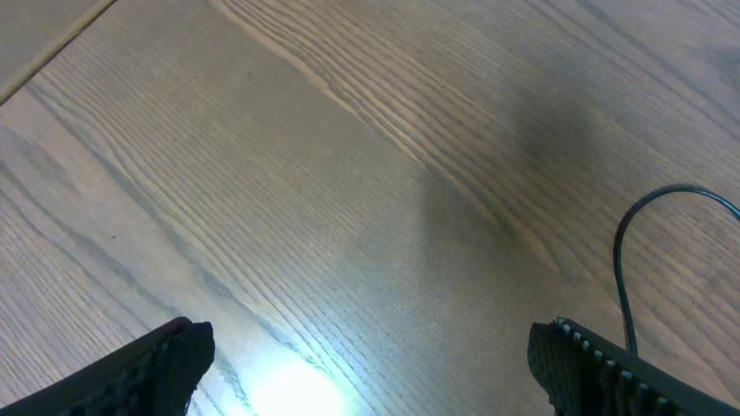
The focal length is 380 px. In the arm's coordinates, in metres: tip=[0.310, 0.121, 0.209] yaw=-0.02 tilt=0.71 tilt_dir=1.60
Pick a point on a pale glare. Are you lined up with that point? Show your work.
Pale glare: pixel (296, 391)
Where the gripper would land if lowered vertically: (382, 315)
Gap right in the picture ~ -0.069 m
Gap up in the picture ~ -0.059 m
Picture right, in the arm's axes = (cos(yaw), sin(yaw)) = (cos(-0.02), sin(-0.02)) = (1.000, -0.020)
Picture up, in the arm's axes = (-sin(yaw), cos(yaw)) = (0.020, 1.000)
Move = gap right * picture right + gap up * picture up = -0.069 * (1.000, -0.020) + (-0.059) * (0.020, 1.000) = (-0.070, -0.058) m
New position = tip + move = (0.310, 0.121) + (-0.070, -0.058) = (0.240, 0.063) m
Length of the move = sqrt((-0.070)**2 + (-0.058)**2) = 0.091 m
Lined up (within 0.02 m)? 0.091 >= 0.02, so no
